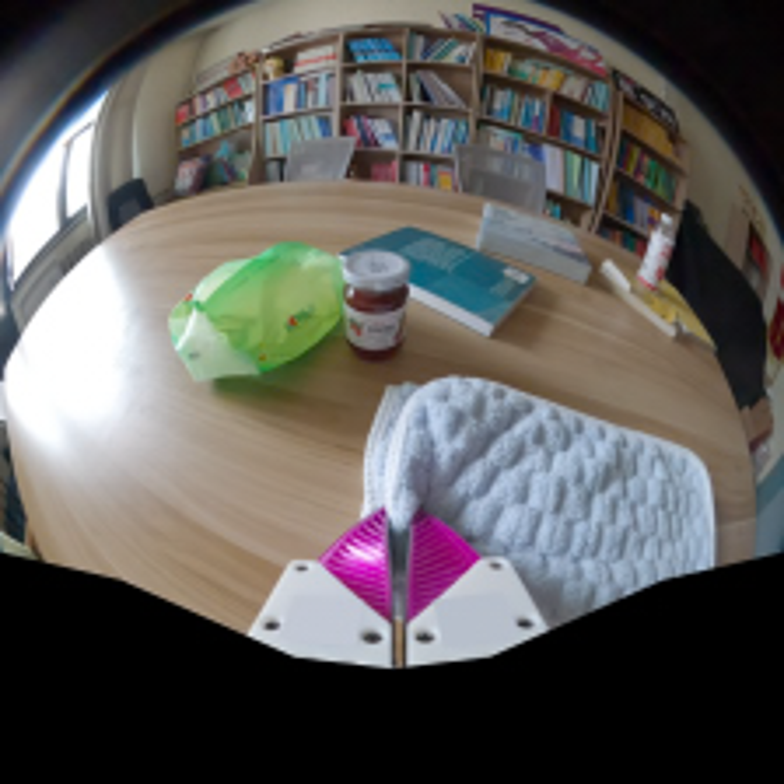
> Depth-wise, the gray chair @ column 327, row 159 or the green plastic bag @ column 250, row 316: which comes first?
The green plastic bag.
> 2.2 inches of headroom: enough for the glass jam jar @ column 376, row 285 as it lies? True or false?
False.
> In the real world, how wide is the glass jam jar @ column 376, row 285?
1.8 inches.
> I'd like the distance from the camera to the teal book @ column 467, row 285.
14.2 inches.
